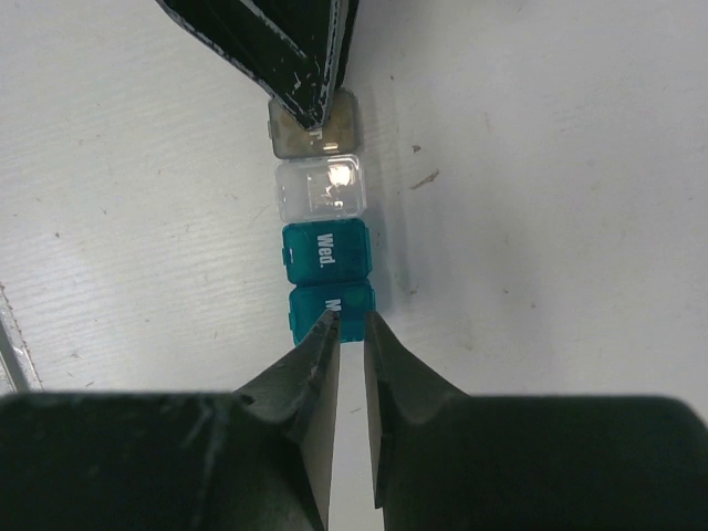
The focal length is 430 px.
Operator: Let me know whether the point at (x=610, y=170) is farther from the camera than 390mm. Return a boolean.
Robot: False
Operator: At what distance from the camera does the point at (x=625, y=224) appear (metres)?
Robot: About 0.215m
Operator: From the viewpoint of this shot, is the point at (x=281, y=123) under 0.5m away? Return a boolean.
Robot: True
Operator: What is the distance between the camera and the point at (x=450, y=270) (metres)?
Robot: About 0.222m
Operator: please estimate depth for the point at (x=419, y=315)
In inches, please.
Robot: About 8.9in
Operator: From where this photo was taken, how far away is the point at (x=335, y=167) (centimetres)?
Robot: About 19.2cm
